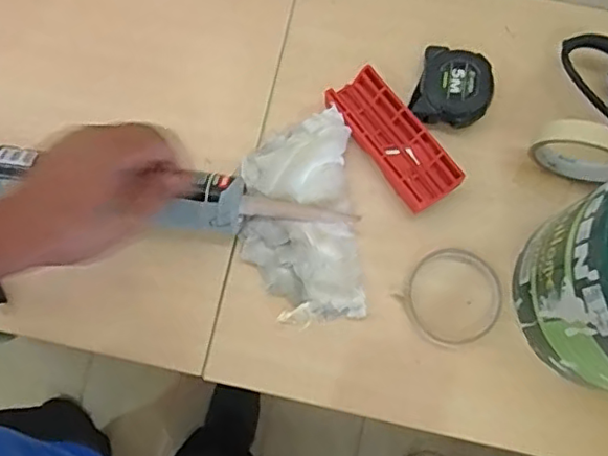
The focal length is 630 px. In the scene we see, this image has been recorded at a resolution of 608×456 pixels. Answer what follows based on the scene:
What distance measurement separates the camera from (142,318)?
565 millimetres

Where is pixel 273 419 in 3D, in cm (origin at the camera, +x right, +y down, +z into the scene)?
(-6.2, 39.6, 130.5)

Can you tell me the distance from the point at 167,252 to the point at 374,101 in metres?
0.232

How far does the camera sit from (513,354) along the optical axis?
1.791 feet

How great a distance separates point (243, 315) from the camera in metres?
0.562

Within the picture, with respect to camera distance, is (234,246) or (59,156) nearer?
(59,156)

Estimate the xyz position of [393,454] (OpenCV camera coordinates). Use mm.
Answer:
(188, 472, 1316)

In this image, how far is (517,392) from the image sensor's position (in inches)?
21.42

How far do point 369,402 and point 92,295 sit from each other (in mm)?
264

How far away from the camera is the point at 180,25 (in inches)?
24.69

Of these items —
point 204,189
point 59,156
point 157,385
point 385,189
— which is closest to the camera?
point 59,156

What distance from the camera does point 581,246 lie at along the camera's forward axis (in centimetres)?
41.7

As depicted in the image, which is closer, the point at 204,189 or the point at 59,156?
the point at 59,156

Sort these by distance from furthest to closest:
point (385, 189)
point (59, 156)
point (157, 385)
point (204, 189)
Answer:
point (157, 385)
point (385, 189)
point (204, 189)
point (59, 156)

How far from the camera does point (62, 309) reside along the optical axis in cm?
56.6

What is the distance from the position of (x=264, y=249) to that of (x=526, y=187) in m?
0.246

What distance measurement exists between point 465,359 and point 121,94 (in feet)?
1.348

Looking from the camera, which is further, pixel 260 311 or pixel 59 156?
pixel 260 311

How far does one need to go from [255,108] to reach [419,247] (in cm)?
20.2

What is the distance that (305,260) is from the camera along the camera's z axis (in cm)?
54.8

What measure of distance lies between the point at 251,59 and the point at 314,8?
78mm

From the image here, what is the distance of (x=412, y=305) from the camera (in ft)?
1.832

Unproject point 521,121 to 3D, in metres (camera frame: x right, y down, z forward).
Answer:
(0.204, -0.099, 0.589)
